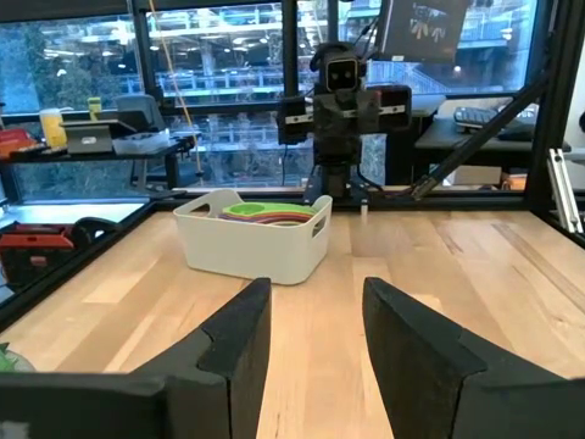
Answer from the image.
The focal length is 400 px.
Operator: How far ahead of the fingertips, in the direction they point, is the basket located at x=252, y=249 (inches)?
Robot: roughly 13.8 in
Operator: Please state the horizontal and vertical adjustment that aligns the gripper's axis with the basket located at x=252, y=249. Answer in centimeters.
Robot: left by 4.4 cm and down by 14.1 cm
